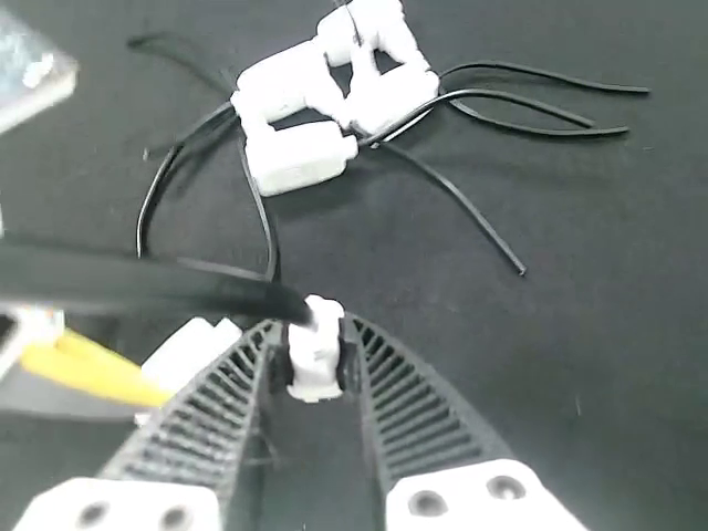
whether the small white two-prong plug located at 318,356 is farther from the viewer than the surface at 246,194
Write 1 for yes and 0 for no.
0
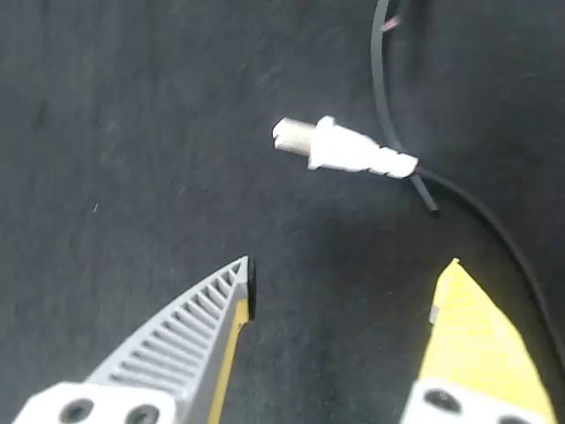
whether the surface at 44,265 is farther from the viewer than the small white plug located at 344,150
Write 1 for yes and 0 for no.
1
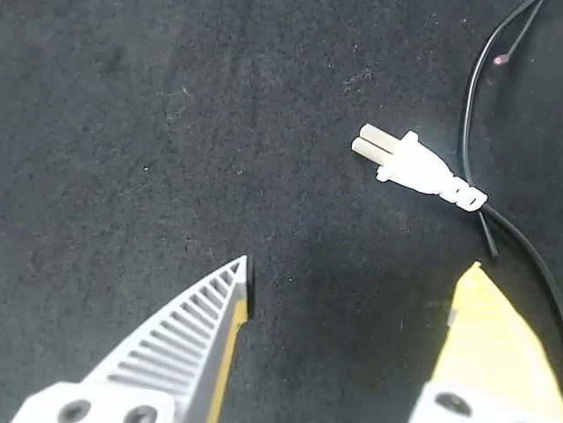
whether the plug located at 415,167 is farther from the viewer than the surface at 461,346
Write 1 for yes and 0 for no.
1
